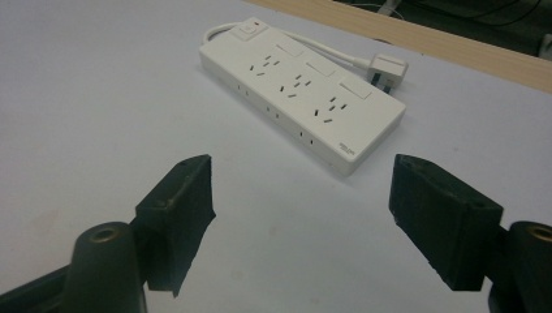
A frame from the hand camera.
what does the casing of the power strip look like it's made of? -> it looks like white plastic.
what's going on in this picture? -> a white power strip with its cord and plug sits on a pale tabletop, with two dark gripper fingers reaching in from the left and right.
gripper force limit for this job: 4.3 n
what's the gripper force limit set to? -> the gripper force limit is 4.3 n.
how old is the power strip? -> i can't tell its age from a photo.
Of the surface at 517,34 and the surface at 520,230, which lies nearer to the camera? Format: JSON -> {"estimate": "surface at 520,230"}
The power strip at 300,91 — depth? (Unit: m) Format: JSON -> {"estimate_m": 0.27}
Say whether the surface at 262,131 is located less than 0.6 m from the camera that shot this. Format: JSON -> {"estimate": true}
